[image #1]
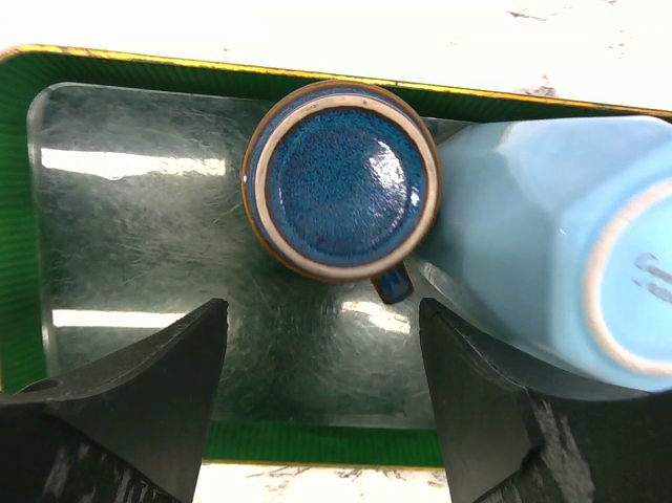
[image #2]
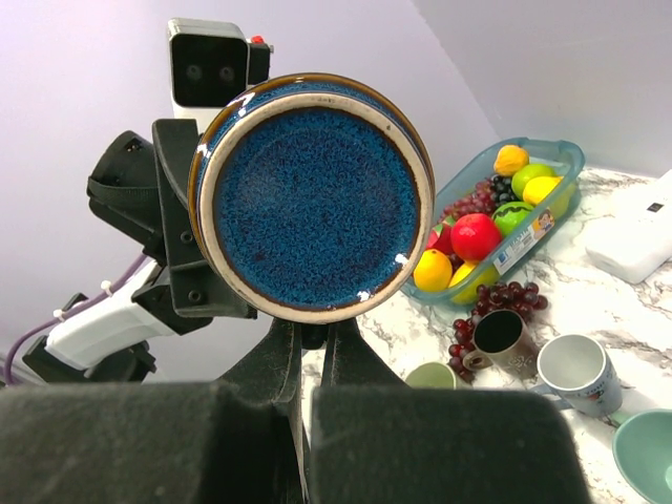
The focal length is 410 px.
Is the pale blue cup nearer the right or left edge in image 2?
right
